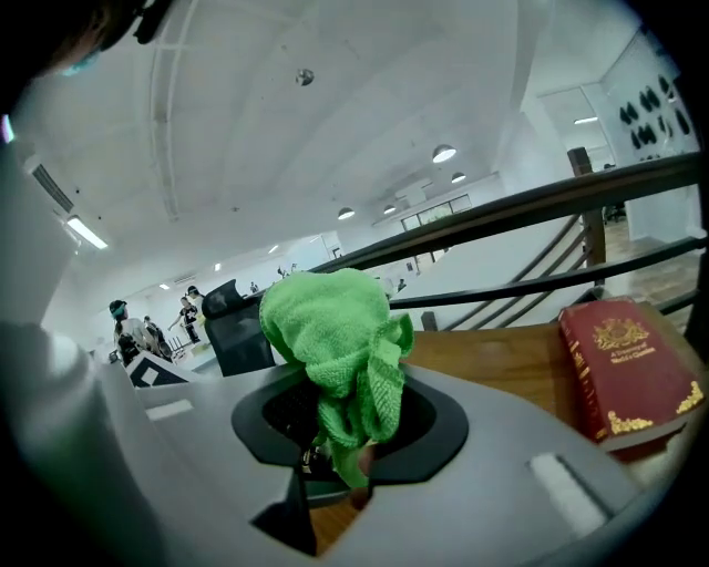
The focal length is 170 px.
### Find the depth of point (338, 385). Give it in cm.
Approximately 7.5 centimeters.

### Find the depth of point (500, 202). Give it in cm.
Approximately 28.8 centimeters.

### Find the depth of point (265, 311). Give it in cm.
Approximately 9.3 centimeters.

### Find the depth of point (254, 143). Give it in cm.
Approximately 216.3 centimeters.

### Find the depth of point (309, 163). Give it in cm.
Approximately 335.7 centimeters.

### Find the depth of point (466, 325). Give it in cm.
Approximately 179.4 centimeters.

